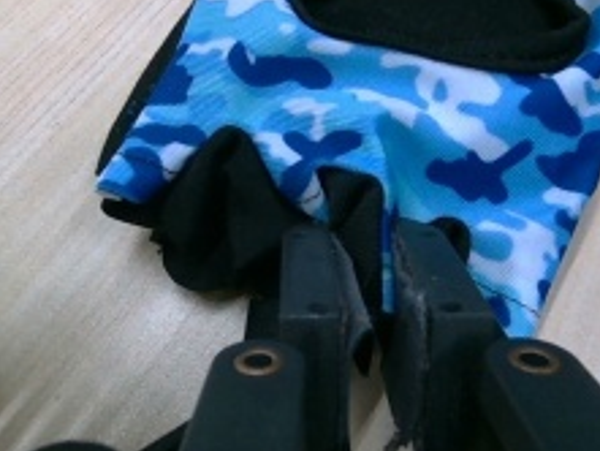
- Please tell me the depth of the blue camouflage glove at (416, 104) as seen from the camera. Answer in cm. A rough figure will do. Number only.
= 9
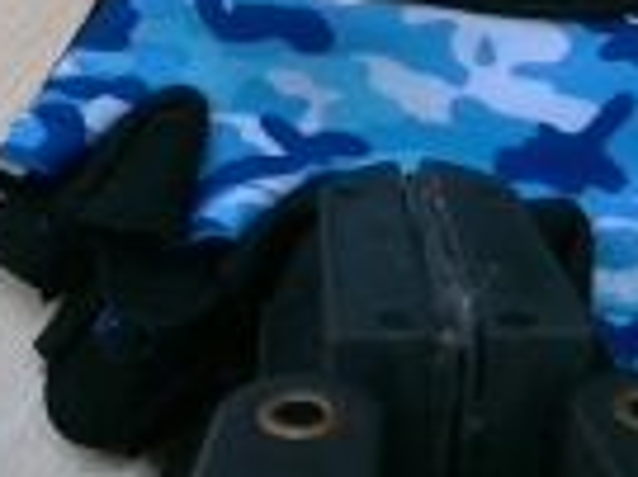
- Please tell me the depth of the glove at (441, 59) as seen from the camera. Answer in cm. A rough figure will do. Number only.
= 14
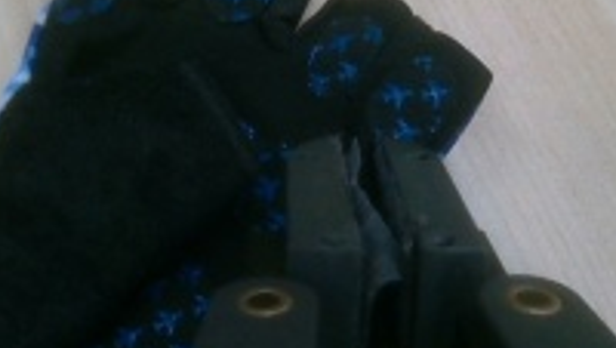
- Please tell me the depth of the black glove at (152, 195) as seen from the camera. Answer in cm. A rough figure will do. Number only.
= 9
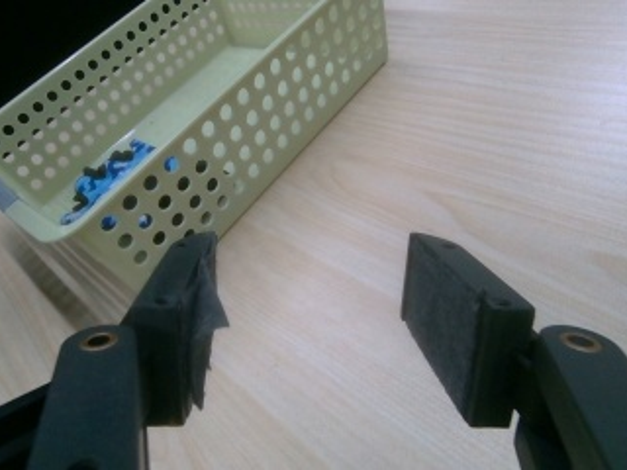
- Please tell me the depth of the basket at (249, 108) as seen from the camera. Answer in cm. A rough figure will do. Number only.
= 25
